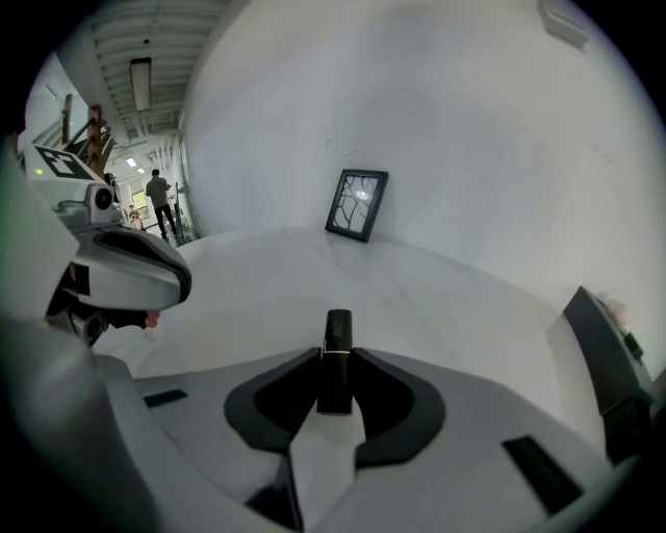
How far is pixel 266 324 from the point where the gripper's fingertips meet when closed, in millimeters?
77

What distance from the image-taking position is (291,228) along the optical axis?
15.41 inches

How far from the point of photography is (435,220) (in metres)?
0.271

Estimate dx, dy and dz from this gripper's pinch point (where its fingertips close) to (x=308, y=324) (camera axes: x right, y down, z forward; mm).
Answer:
(-20, 3, 47)

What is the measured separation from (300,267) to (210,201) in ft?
4.293

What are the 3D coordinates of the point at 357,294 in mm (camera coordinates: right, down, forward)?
(27, 31, 193)

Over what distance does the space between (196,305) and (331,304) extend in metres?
0.175

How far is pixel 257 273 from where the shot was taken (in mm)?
224

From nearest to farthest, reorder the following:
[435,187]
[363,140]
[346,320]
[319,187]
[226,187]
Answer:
[346,320] → [435,187] → [363,140] → [319,187] → [226,187]

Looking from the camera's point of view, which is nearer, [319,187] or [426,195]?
[426,195]

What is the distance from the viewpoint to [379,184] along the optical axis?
0.293 metres

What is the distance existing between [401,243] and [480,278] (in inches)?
6.85

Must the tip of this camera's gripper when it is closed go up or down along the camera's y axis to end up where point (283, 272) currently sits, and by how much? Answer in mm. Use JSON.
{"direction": "up", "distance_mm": 48}

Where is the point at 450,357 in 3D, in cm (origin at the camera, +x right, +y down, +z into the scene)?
(10.9, 8.4, 11.8)

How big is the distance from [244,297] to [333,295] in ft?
0.371

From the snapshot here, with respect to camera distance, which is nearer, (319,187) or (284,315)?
(284,315)

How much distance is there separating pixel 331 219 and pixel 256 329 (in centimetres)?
29.1

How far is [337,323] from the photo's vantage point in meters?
0.116

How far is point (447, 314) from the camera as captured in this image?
16.2 cm

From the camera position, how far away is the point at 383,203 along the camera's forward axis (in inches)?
12.69

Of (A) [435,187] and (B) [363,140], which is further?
(B) [363,140]

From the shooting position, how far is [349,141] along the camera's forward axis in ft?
0.988

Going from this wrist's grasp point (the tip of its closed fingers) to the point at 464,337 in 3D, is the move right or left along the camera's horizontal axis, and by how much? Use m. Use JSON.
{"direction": "right", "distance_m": 0.147}

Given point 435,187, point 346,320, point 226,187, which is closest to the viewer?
point 346,320

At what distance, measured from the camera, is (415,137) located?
22.4 centimetres

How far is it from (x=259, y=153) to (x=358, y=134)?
1.397 feet

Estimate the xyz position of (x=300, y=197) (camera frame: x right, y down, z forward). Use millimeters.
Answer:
(-110, -225, 459)
